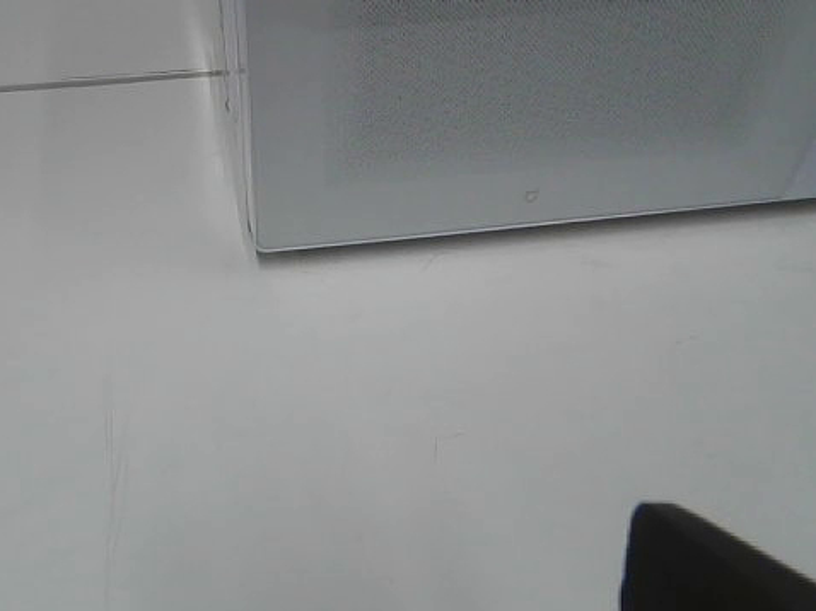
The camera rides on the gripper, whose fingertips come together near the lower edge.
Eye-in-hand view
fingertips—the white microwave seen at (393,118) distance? 39.2 centimetres.
